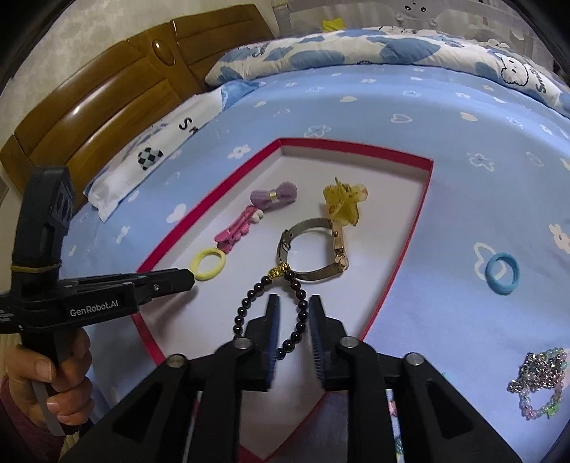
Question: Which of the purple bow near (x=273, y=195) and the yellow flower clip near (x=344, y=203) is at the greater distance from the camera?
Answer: the purple bow

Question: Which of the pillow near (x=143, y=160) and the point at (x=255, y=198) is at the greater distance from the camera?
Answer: the pillow near (x=143, y=160)

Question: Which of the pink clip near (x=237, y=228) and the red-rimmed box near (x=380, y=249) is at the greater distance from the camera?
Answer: the pink clip

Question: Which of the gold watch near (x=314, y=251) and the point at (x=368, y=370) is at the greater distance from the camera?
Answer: the gold watch near (x=314, y=251)

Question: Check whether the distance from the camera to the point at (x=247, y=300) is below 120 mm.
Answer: no

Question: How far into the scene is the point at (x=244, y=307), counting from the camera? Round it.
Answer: approx. 0.16 m

